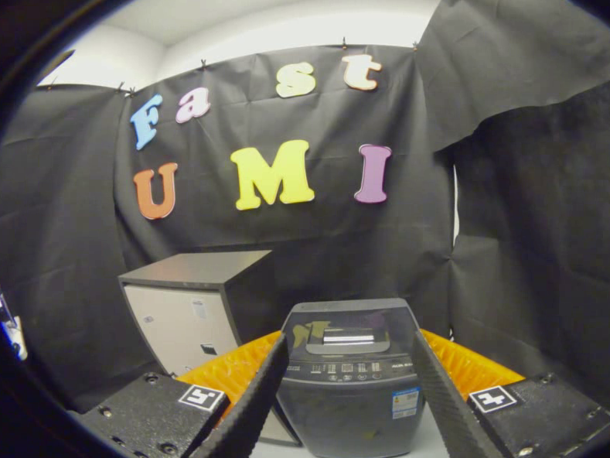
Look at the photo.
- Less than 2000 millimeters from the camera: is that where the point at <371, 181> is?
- Yes
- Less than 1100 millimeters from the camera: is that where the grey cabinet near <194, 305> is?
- Yes
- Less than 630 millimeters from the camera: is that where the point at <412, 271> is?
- No
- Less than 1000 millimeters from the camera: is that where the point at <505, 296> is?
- Yes
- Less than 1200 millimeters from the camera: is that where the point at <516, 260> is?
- Yes
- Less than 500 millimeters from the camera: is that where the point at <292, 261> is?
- No
